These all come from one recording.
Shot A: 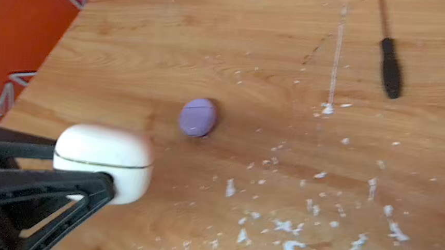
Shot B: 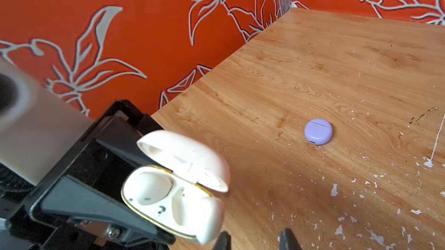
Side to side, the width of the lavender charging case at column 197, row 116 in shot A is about 5.1 cm.
